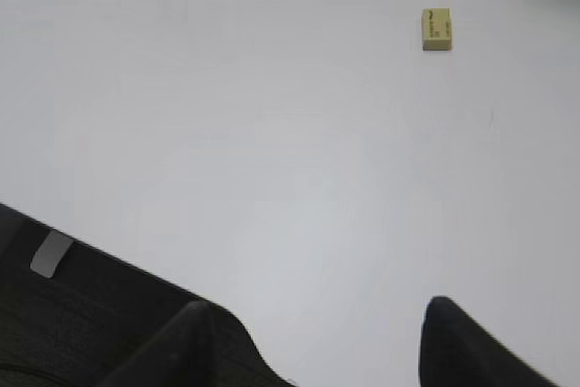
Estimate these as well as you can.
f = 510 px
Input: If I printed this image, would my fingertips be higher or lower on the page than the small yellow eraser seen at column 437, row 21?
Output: Lower
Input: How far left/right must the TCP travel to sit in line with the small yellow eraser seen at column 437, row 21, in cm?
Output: Right 9.9 cm
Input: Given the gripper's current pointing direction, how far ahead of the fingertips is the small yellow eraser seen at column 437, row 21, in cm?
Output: ~33.4 cm
